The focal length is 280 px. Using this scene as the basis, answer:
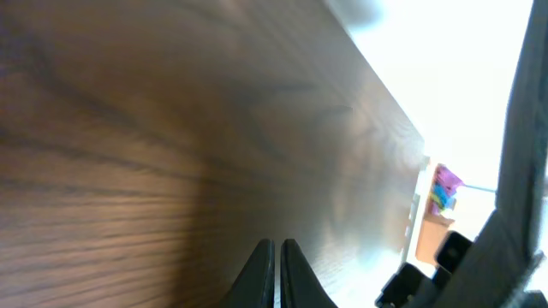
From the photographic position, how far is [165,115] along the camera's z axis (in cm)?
13.2

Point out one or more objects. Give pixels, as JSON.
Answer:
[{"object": "lid", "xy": [523, 128]}]

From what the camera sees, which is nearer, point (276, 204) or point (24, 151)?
point (24, 151)

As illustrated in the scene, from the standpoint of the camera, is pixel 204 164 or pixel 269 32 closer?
pixel 204 164

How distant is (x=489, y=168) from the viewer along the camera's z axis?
3.691 ft

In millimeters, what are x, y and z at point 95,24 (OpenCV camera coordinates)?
(-67, -48, 102)

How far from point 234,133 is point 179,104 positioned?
0.042m

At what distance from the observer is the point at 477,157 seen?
40.91 inches

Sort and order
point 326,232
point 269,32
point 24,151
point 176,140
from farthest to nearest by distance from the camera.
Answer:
point 326,232, point 269,32, point 176,140, point 24,151

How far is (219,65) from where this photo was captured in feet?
0.502

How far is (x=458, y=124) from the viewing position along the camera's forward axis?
24.62 inches

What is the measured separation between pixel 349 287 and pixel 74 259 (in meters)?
0.441

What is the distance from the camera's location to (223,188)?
0.173 meters

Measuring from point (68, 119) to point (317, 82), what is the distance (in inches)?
7.48

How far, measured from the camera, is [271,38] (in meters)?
0.184

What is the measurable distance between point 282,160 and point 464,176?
4.533 ft

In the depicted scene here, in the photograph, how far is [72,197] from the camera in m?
0.106

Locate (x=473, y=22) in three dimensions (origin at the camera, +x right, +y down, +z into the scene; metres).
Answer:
(0.183, -0.122, 0.255)
